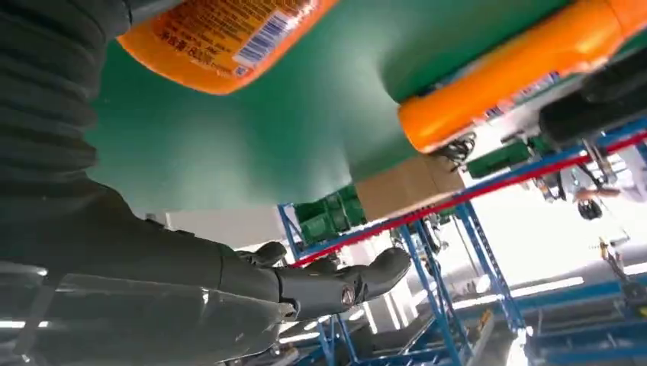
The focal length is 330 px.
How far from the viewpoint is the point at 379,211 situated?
0.857 meters

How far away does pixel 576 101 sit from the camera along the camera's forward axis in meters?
0.756

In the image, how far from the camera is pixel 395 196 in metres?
0.830

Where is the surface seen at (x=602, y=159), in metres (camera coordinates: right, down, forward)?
(1.715, -0.158, 2.010)

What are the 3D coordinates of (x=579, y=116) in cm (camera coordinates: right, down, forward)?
(59.2, -16.0, 75.7)

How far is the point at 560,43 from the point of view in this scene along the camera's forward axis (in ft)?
1.129

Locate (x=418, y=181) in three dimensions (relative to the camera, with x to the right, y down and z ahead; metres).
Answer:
(0.229, -0.010, 0.799)

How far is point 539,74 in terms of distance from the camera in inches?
14.33

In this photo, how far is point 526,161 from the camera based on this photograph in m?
2.279

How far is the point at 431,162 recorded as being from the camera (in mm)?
804

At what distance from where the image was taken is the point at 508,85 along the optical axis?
37.8 centimetres

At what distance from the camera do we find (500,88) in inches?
15.02
